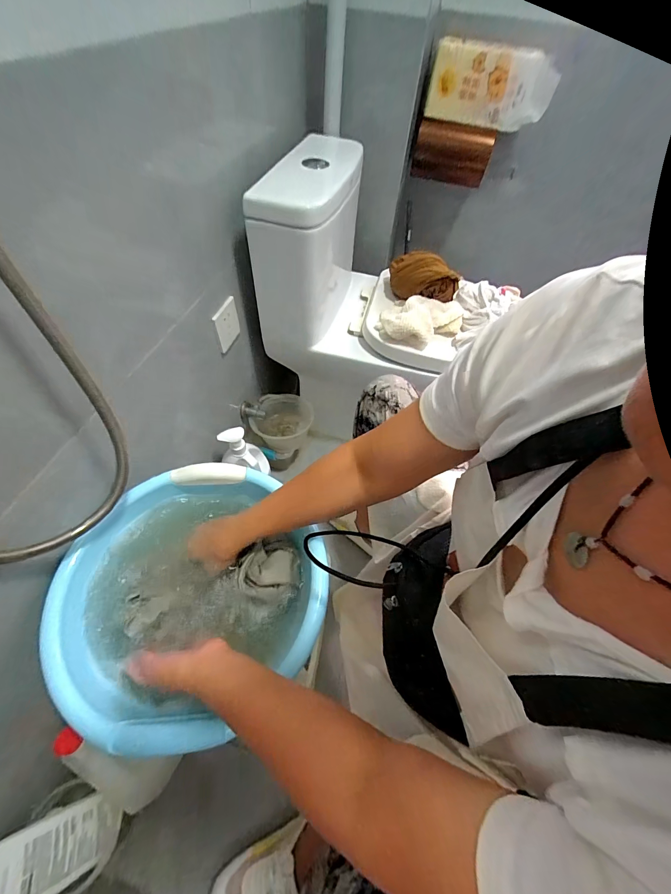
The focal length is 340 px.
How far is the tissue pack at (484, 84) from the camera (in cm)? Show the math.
Edges: (431, 74), (552, 97)
Actual size ≈ 30.9 cm
Apparent size = √((552 - 431)² + (97 - 74)²) = 123 px
Distance from the camera = focal length × actual size / apparent size = 340 × 30.9 / 123 = 85.4 cm
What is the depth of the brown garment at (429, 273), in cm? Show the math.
Edges: (389, 277), (461, 277)
Actual size ≈ 16.9 cm
Apparent size = 461 - 389 = 72 px
Distance from the camera = focal length × actual size / apparent size = 340 × 16.9 / 72 = 79.8 cm
